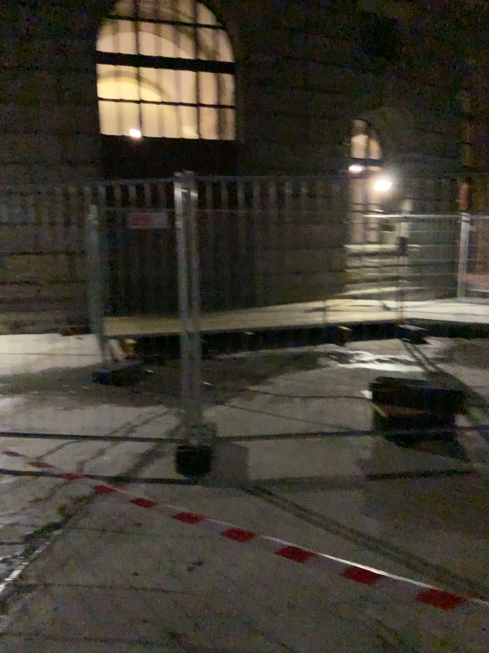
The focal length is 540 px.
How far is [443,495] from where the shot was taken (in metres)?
3.12

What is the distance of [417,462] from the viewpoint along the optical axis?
11.7ft

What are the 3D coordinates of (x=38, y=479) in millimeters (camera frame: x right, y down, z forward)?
(-1314, 1024, 3471)

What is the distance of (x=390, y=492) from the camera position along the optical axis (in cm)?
317

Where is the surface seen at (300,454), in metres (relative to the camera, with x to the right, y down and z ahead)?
(0.40, 0.94, 3.77)

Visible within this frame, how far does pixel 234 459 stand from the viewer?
3.76 metres

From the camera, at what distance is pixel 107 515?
2980mm

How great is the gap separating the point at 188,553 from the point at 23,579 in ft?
2.43

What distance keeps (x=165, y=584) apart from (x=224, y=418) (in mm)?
2204

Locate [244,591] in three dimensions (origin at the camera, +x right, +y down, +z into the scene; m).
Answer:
(0.00, 1.14, 2.27)

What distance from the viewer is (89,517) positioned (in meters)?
2.96

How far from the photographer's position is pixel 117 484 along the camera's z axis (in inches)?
132

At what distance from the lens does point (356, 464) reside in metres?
3.58

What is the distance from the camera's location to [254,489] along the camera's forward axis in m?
3.27
